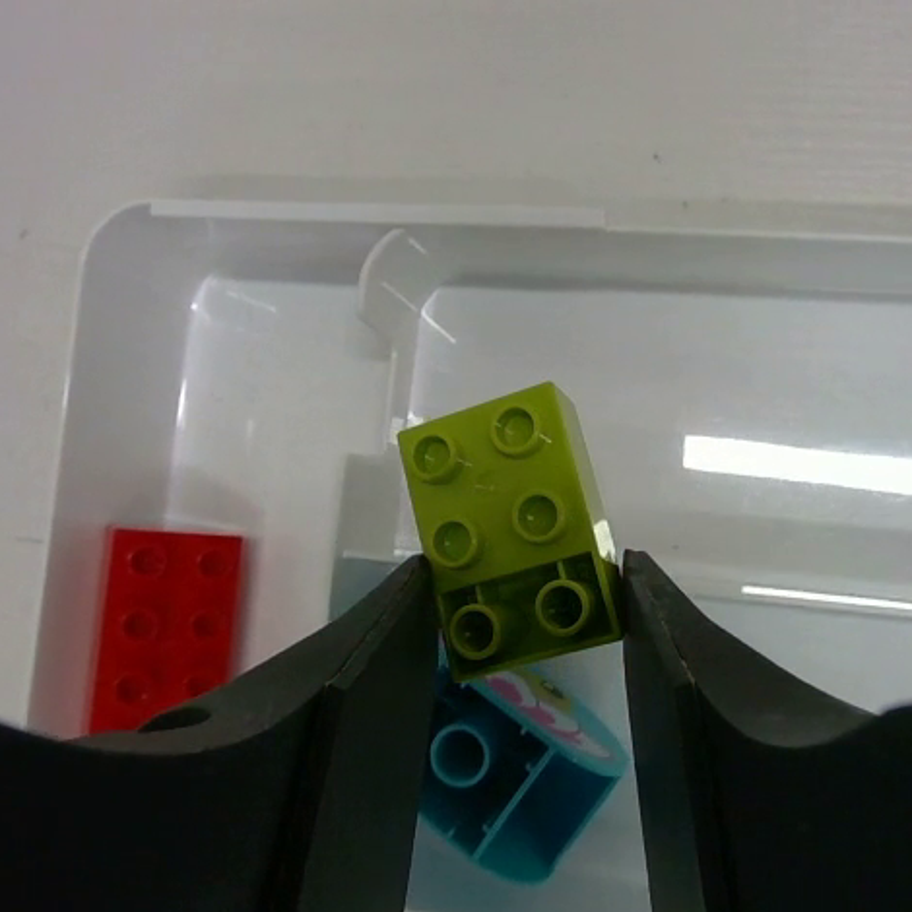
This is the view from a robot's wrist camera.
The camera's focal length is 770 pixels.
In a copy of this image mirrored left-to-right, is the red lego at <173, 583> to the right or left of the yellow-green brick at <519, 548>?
right

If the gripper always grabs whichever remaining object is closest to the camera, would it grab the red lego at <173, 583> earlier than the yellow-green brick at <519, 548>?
no

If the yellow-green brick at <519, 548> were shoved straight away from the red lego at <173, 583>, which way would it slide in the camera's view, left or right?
right

